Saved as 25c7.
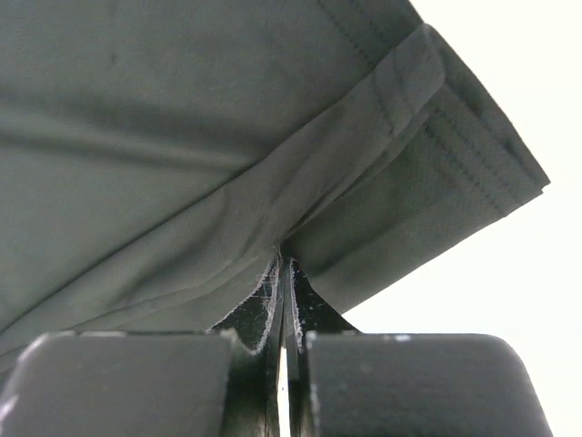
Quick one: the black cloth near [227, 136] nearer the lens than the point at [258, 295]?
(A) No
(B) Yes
A
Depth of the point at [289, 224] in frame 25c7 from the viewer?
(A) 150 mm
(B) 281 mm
A
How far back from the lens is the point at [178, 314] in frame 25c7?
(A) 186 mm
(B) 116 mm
A
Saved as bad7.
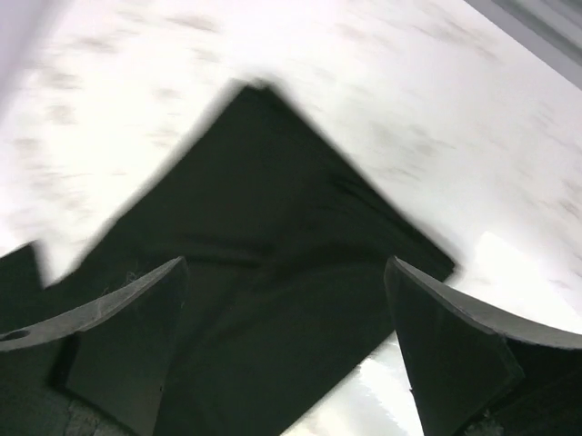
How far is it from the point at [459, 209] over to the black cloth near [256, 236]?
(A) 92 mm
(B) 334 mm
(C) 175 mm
C
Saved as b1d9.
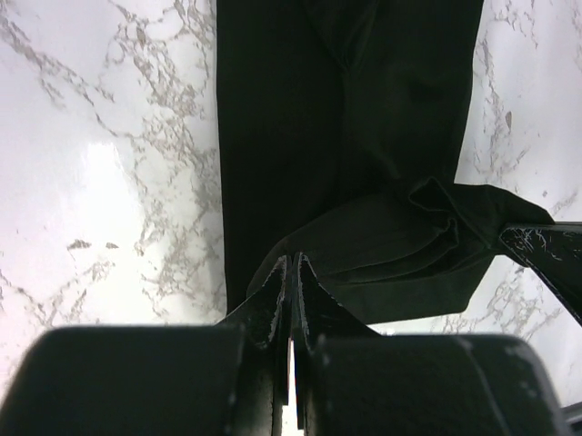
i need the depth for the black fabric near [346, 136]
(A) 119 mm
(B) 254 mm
B
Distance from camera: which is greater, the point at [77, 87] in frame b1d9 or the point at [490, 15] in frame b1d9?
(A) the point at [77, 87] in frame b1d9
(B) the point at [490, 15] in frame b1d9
B
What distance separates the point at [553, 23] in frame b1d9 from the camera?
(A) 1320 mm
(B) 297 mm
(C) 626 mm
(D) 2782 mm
B
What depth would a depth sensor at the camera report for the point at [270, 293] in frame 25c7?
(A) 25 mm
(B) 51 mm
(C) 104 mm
C
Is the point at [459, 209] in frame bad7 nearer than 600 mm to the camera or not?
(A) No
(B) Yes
B
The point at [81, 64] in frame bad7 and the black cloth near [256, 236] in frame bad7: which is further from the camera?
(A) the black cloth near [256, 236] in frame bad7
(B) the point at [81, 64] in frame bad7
B
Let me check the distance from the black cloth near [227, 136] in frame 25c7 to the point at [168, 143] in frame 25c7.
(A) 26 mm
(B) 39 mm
A
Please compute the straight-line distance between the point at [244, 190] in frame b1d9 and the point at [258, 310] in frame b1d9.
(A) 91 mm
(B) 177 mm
B
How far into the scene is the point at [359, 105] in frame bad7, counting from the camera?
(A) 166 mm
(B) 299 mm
B
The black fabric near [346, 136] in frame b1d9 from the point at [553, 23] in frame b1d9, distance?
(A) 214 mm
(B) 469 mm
A
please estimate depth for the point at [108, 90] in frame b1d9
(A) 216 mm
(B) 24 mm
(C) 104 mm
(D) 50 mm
A
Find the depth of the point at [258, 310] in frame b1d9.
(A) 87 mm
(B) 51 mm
A
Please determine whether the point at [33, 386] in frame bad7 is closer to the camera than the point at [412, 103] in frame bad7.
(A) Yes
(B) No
A
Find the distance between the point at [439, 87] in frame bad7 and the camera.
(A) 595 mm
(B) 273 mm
B
